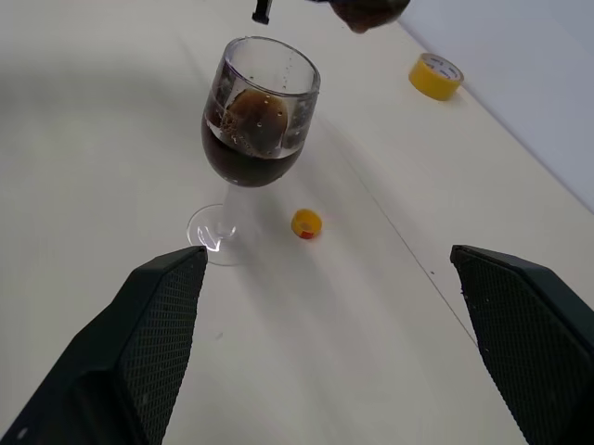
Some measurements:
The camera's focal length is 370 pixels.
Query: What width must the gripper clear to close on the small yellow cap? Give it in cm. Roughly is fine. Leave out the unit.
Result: 3
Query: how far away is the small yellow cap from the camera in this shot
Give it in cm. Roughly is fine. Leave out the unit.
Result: 37
